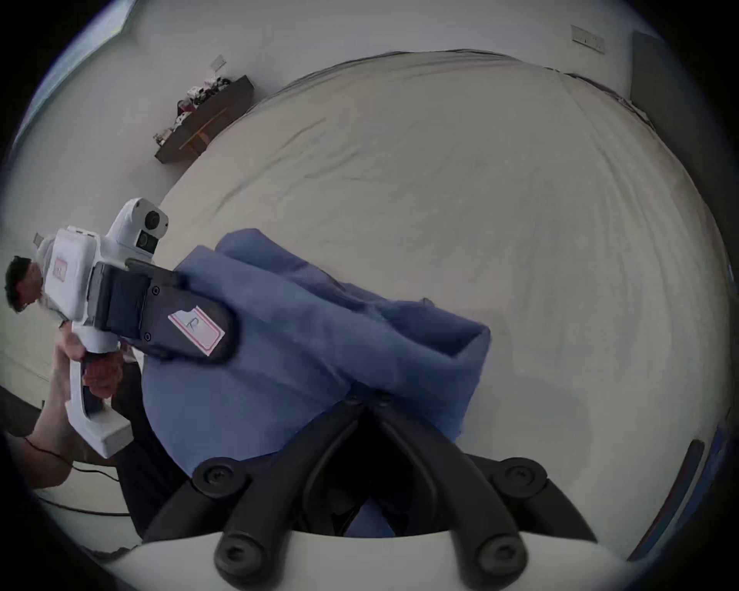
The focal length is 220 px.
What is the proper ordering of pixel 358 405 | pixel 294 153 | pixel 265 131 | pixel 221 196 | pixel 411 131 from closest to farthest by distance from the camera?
pixel 358 405
pixel 411 131
pixel 294 153
pixel 221 196
pixel 265 131

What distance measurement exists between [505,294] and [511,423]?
0.270 feet

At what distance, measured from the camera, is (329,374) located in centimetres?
12.5

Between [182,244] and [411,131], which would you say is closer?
[411,131]

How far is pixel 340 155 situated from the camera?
24.7cm

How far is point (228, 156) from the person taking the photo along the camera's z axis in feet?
1.443

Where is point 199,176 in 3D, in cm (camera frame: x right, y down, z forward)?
(-53.5, -37.7, 48.5)

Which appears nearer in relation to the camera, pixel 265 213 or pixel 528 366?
pixel 528 366

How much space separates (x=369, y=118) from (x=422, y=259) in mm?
296

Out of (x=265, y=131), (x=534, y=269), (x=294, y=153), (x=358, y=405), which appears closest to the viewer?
(x=358, y=405)

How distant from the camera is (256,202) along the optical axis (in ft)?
0.850

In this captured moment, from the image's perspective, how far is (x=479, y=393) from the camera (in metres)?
0.110

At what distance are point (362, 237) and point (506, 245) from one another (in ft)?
0.376

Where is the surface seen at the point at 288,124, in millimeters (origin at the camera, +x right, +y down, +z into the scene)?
(-189, -400, 387)

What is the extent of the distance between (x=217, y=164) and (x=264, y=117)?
0.255 m

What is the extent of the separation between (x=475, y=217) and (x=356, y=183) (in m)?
0.125

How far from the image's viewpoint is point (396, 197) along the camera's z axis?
0.611 feet

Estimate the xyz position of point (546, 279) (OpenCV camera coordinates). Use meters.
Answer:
(0.125, -0.012, 0.121)

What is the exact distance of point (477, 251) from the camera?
0.475 feet

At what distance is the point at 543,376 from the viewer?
0.100 m

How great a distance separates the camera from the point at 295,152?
29.4cm

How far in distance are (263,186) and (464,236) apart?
282mm
